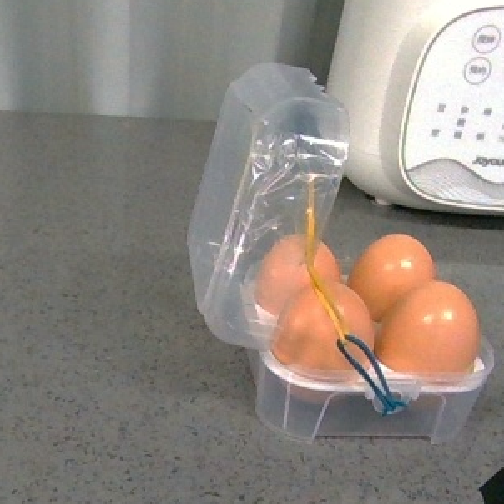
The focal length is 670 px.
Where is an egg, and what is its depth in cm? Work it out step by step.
Pixel: (429, 334)
Endpoints: (381, 327), (479, 327)
Apparent size = 479 - 381 = 98 px
True size ≈ 3.8 cm
Distance = focal length · true size / apparent size = 670 · 3.8 / 98 = 26.0 cm
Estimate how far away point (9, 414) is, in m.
0.286
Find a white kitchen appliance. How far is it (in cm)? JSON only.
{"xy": [488, 75], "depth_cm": 42.6}
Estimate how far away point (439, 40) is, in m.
0.420
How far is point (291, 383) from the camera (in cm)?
26.4
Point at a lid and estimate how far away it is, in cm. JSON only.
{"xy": [281, 141], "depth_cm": 21.9}
